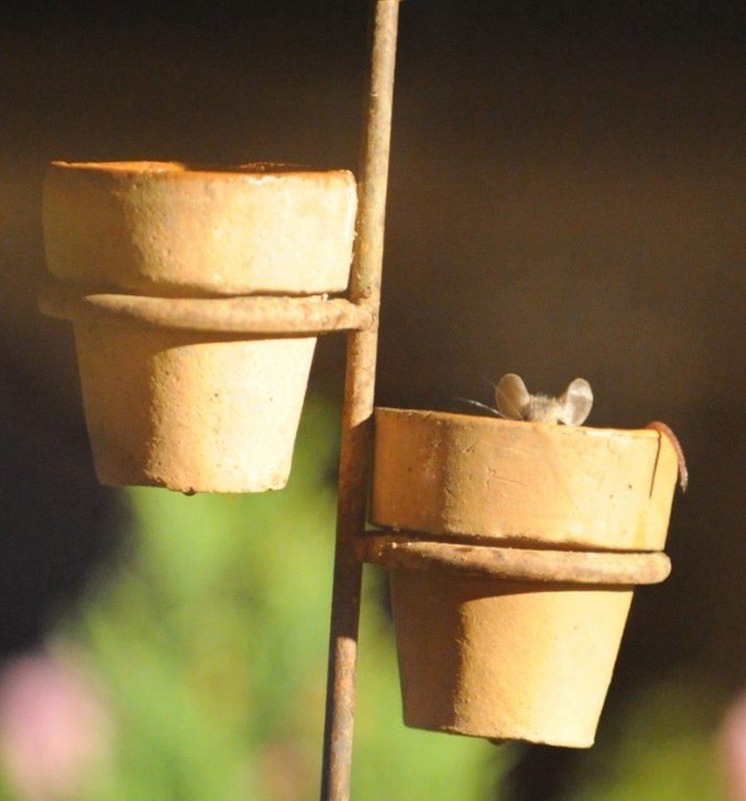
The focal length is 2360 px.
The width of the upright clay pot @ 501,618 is 9.7 cm.
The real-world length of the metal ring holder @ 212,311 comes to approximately 9.9 cm.
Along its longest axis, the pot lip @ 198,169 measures 9.2 cm.
